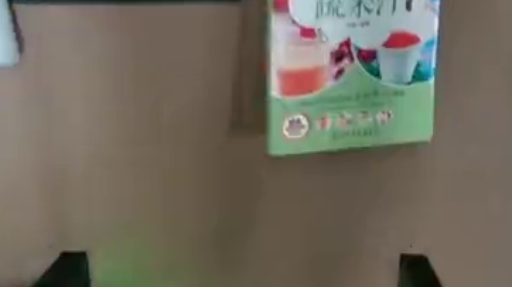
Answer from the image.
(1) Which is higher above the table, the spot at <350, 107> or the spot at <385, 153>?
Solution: spot at <350, 107>
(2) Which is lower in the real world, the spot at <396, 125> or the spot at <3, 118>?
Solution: spot at <3, 118>
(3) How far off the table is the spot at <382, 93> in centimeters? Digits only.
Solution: 3.2
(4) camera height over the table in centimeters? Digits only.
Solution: 45.9
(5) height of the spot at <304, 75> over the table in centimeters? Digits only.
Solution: 2.5
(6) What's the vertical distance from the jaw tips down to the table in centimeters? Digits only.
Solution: 34.5
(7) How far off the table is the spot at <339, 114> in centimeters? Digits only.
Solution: 3.3
